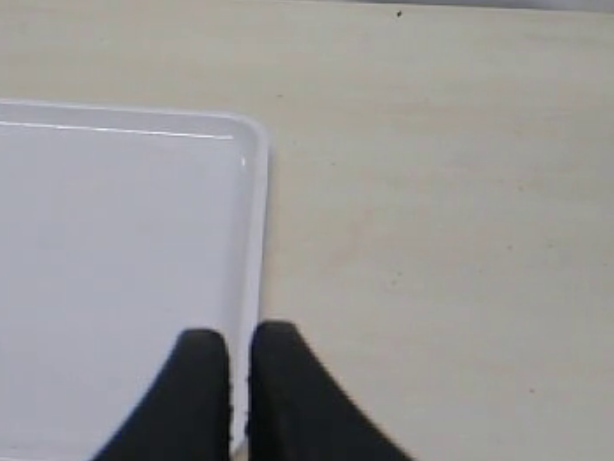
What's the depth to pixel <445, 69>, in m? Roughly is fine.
Estimated at 0.65 m.
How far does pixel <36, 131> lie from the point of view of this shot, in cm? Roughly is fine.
Pixel <36, 131> sits about 52 cm away.
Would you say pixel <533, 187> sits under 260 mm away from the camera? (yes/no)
no
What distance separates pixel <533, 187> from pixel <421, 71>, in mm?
I get 152 mm.
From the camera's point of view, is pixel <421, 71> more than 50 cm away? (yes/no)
yes
